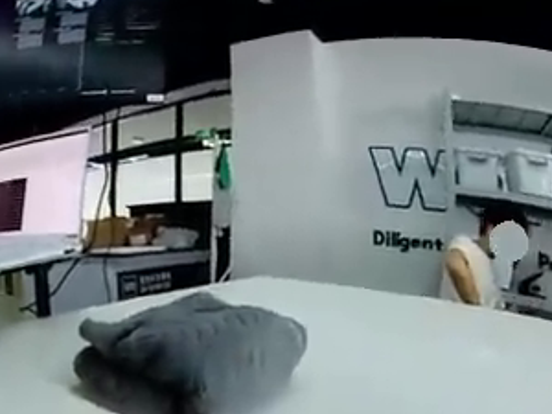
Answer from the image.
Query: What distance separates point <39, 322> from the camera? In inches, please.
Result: It's about 23.2 inches away.
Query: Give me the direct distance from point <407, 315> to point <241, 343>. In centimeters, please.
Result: Somewhere around 63.4 centimeters.
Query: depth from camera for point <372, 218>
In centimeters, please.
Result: 308.9 centimeters from the camera.
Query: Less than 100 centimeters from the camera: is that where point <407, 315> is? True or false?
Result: True
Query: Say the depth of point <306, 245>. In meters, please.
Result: Looks like 3.138 meters.
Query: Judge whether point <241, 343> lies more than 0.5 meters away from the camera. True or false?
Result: False
